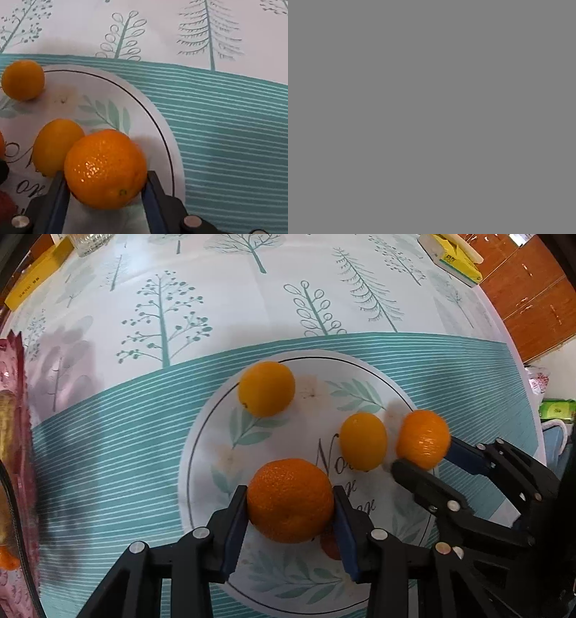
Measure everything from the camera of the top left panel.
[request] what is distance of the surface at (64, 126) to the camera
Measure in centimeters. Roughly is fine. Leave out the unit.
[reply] 13
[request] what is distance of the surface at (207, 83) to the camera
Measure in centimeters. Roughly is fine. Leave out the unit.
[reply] 17
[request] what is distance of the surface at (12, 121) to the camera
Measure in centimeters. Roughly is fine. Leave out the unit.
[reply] 16
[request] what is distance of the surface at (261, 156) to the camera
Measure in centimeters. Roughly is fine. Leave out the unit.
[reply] 14
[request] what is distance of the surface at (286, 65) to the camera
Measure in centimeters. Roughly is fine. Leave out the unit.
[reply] 18
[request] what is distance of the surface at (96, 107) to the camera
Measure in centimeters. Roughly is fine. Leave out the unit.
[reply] 17
